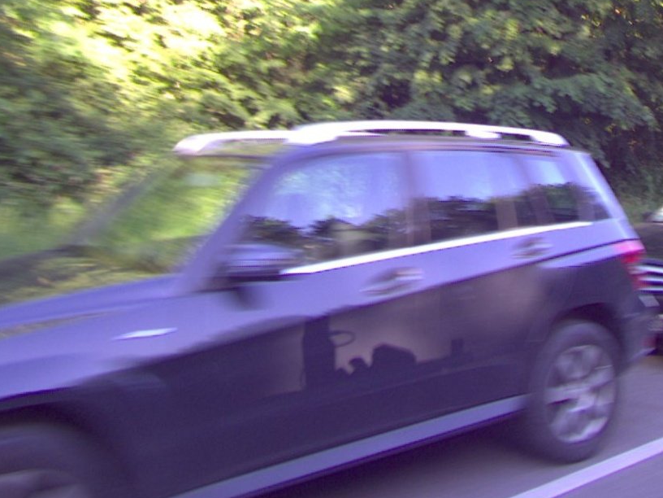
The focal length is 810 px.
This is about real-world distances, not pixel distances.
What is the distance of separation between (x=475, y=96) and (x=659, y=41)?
3418 millimetres

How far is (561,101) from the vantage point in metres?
13.7

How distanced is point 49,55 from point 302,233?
889cm

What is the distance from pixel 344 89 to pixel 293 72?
1447 mm

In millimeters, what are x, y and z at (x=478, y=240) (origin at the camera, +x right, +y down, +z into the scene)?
(691, -38, 3760)

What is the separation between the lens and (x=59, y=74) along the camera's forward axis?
1311cm

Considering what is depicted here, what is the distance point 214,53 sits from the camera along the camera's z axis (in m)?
15.8

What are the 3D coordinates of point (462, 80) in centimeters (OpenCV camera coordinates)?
(281, -345, 1691)

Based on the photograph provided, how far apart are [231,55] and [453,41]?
474 centimetres

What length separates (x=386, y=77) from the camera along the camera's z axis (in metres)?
14.2

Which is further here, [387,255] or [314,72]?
[314,72]

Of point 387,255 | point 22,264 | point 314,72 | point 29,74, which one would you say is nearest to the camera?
point 22,264

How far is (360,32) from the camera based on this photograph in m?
14.9

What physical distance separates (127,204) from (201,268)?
0.65m

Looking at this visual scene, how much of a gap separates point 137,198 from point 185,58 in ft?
39.9

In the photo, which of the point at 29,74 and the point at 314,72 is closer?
the point at 29,74

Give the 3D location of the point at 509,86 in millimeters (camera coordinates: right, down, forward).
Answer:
(3102, -2701, 13615)

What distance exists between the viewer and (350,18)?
49.6 feet

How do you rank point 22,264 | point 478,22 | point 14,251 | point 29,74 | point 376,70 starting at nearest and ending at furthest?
point 22,264 < point 14,251 < point 29,74 < point 478,22 < point 376,70

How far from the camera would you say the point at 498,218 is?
448 cm

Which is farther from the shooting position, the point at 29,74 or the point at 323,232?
the point at 29,74

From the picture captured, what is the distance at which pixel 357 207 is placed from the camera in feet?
13.0

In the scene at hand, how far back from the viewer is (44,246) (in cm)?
403
